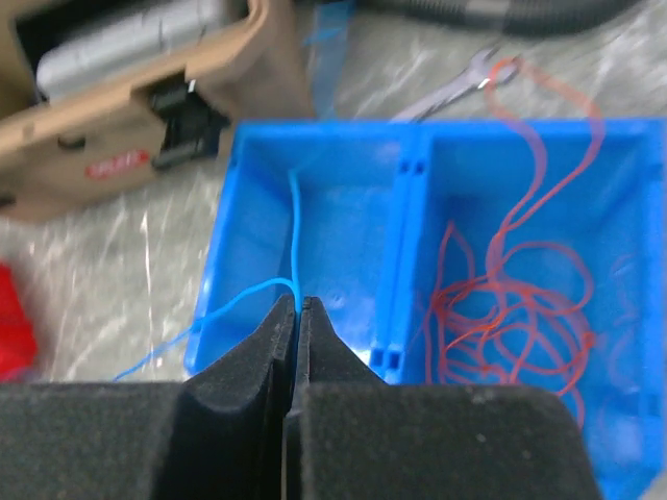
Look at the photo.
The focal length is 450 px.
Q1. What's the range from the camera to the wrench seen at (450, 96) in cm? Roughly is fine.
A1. 45 cm.

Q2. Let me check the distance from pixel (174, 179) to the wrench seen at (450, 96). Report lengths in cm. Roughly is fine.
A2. Around 32 cm, point to point.

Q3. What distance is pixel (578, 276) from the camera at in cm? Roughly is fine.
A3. 37 cm from the camera.

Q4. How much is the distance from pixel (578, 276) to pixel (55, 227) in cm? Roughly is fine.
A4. That's roughly 59 cm.

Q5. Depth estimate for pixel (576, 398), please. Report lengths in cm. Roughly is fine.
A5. It's 35 cm away.

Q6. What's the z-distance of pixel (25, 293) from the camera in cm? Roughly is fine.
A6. Roughly 55 cm from the viewpoint.

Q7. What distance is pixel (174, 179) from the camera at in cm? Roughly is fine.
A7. 53 cm or so.

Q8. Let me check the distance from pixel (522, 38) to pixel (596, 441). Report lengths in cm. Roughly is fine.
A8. Close to 36 cm.

